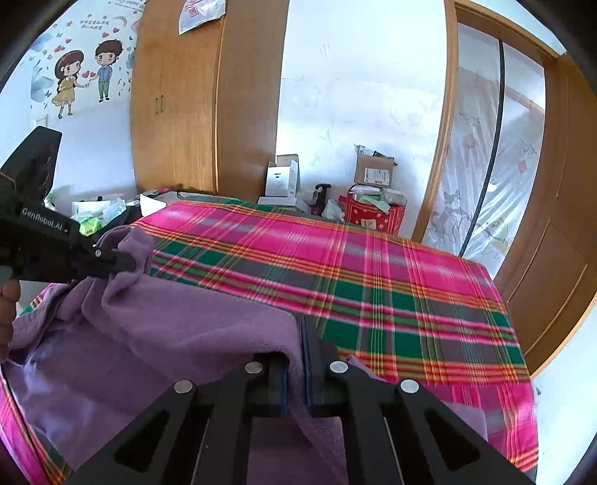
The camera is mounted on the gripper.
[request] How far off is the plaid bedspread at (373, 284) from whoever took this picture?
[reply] 31.5 centimeters
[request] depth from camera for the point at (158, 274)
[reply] 29.0 centimeters
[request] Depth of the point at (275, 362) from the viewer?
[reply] 8.5 centimeters
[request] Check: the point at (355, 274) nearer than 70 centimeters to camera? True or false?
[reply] True
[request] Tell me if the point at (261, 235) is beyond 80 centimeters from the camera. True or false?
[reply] False
